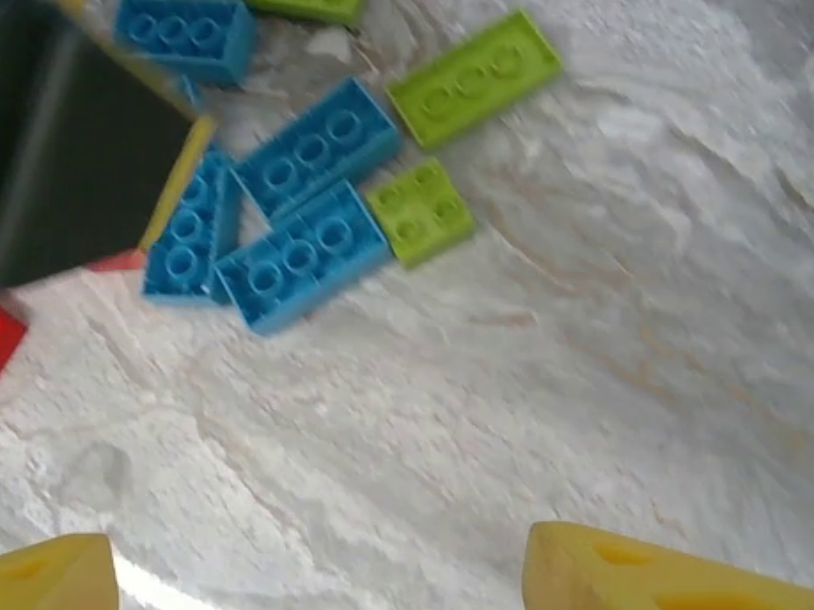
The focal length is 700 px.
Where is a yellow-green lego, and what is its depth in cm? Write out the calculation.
Pixel: (508, 59)
Endpoints: (405, 121), (544, 39)
Apparent size = √((544 − 405)² + (121 − 39)²) = 161 px
Physical size ≈ 6.4 cm
Distance = focal length × physical size / apparent size = 700 × 6.4 / 161 = 27.8 cm
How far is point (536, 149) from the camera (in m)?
0.279
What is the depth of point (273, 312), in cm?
26.8
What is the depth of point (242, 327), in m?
0.295
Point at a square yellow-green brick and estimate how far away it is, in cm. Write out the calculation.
Pixel: (421, 210)
Endpoints: (401, 176), (442, 251)
Apparent size = √((442 − 401)² + (251 − 176)²) = 85 px
Physical size ≈ 3.4 cm
Distance = focal length × physical size / apparent size = 700 × 3.4 / 85 = 28.0 cm
